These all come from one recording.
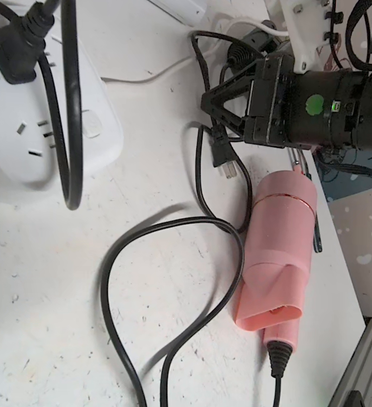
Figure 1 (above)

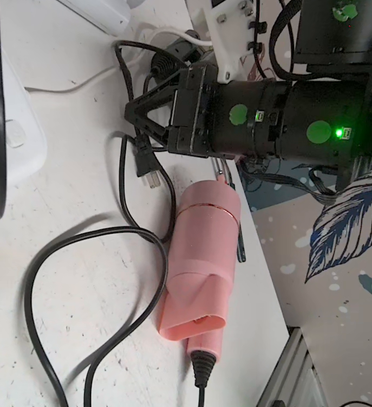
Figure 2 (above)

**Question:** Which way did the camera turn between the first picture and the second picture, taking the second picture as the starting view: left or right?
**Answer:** Left

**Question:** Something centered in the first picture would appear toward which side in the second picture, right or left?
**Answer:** Left

